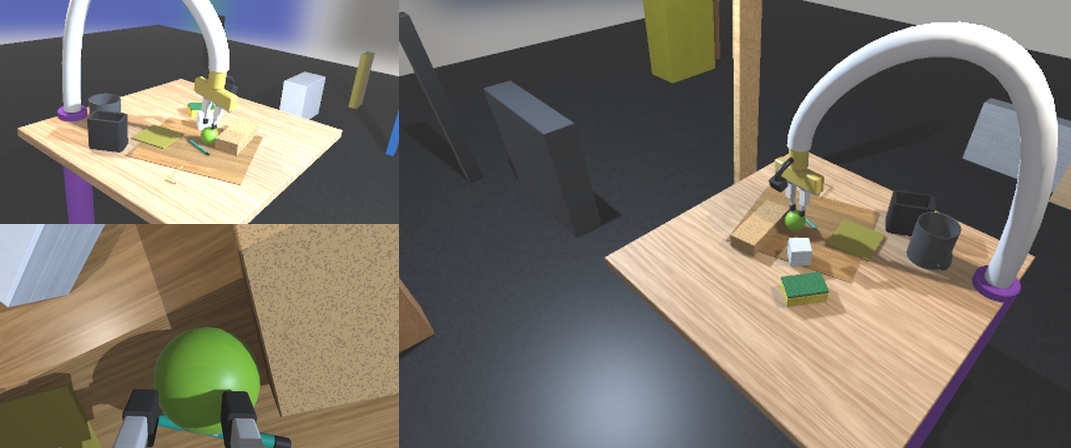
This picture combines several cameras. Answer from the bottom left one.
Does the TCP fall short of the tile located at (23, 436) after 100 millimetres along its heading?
No
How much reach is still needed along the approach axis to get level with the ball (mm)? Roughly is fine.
Approximately 5 millimetres
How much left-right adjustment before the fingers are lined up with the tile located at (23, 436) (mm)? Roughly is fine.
115 millimetres left
